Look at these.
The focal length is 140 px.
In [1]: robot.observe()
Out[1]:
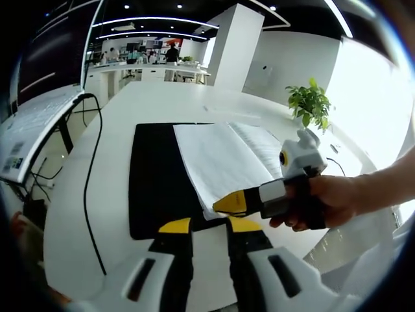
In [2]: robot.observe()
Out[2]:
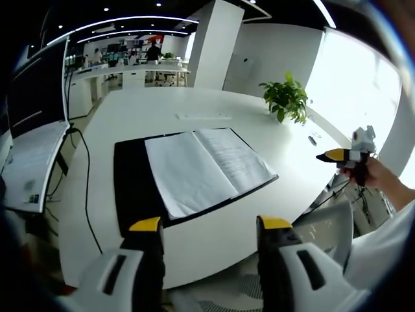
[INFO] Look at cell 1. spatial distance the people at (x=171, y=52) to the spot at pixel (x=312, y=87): 437.2 centimetres
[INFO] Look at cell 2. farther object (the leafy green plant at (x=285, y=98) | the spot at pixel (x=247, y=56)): the spot at pixel (x=247, y=56)
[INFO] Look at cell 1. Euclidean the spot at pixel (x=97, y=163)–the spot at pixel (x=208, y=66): 331.8 centimetres
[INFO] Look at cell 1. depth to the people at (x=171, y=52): 336.9 centimetres
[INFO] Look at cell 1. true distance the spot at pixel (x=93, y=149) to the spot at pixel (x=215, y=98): 65.0 centimetres
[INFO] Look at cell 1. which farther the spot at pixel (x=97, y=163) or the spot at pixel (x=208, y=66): the spot at pixel (x=208, y=66)
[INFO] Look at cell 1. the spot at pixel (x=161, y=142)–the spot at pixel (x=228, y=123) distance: 24.9 centimetres
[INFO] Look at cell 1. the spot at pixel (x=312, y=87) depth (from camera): 67.2 centimetres
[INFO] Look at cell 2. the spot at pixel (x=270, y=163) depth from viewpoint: 49.0 centimetres
